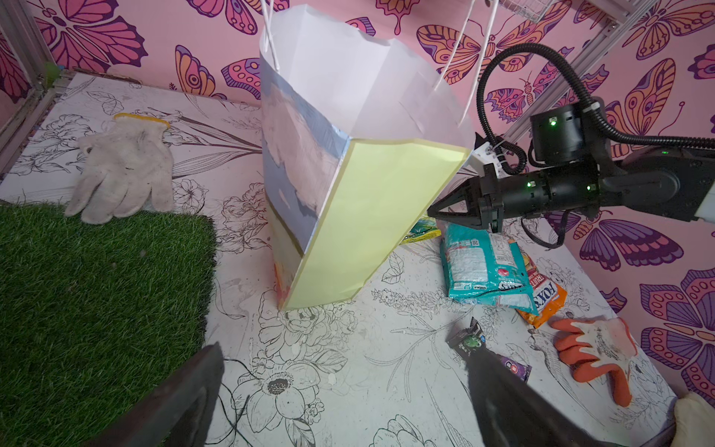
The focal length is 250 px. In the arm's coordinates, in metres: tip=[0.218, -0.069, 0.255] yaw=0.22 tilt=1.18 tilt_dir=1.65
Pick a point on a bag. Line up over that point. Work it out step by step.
Bag: at (356, 193)
Spot straight below the gripper: (267, 415)
Gap right in the image ≈ 0.024 m
Gap up in the image ≈ 0.123 m
Image right, in the arm's axes = (cos(yaw), sin(yaw)) = (cos(0.22), sin(0.22)) = (0.976, 0.218)
Image up, in the arm's axes = (-sin(yaw), cos(yaw)) = (-0.218, 0.976)
Move = gap right * image right + gap up * image up = 0.024 * (0.976, 0.218) + 0.123 * (-0.218, 0.976) = (-0.003, 0.125) m
New position = tip + move = (0.218, -0.069) + (-0.003, 0.125) = (0.215, 0.056) m
Distance to move = sqrt((-0.003)^2 + 0.125^2) = 0.125 m
Lined up before the move (within 0.02 m)? 0.125 >= 0.02, so no
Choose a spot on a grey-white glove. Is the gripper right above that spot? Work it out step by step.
Grey-white glove: at (130, 162)
Spot straight below the gripper: (267, 415)
Gap right in the image ≈ -0.255 m
Gap up in the image ≈ 0.286 m
Image right, in the arm's axes = (cos(yaw), sin(yaw)) = (cos(0.22), sin(0.22)) = (0.976, 0.218)
Image up, in the arm's axes = (-sin(yaw), cos(yaw)) = (-0.218, 0.976)
Move = gap right * image right + gap up * image up = -0.255 * (0.976, 0.218) + 0.286 * (-0.218, 0.976) = (-0.311, 0.224) m
New position = tip + move = (0.218, -0.069) + (-0.311, 0.224) = (-0.093, 0.155) m
Distance to move = sqrt((-0.311)^2 + 0.224^2) = 0.383 m
Lined up (within 0.02 m)? 0.383 >= 0.02, so no
